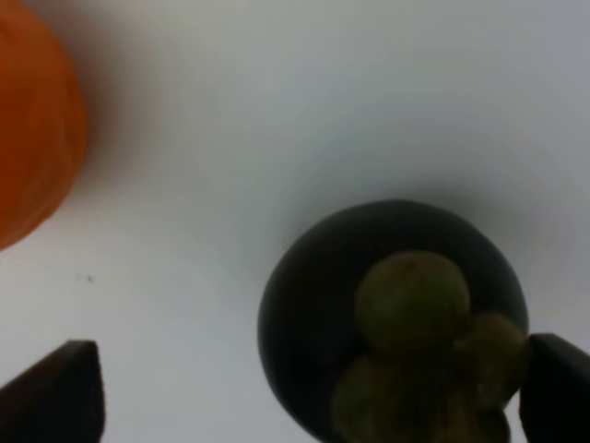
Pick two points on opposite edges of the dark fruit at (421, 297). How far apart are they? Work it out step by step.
Real span ≈ 2.5 cm
Edges: (355, 320), (465, 282)
Span in pixels = √((465 - 355)² + (320 - 282)²) = 116 px
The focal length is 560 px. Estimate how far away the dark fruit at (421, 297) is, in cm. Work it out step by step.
Depth = focal length × real span / span in pixels = 560 × 2.5 / 116 = 12.1 cm
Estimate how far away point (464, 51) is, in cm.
15.0
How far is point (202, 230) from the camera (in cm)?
17.1
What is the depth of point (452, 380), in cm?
11.0
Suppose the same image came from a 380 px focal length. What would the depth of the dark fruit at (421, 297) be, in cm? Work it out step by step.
Depth = focal length × real span / span in pixels = 380 × 2.5 / 116 = 8.2 cm
